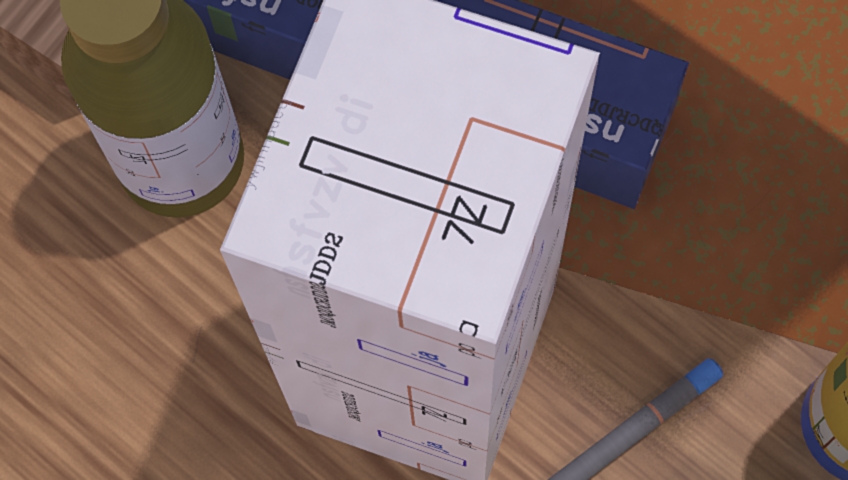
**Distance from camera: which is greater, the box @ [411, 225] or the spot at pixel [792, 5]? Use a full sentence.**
Depth comparison of the box @ [411, 225] and the spot at pixel [792, 5]: the farther is the spot at pixel [792, 5].

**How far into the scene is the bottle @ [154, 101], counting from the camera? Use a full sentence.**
The camera sees the bottle @ [154, 101] at a depth of 51.9 cm.

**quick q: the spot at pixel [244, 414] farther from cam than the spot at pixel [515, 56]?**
Yes.

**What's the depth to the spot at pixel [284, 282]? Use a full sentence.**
In camera coordinates, the spot at pixel [284, 282] has a depth of 40.2 cm.

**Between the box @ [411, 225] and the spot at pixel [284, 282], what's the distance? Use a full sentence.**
The segment joining the box @ [411, 225] and the spot at pixel [284, 282] has a length of 3.4 cm.

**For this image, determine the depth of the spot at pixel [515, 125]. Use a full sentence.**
The camera sees the spot at pixel [515, 125] at a depth of 40.2 cm.

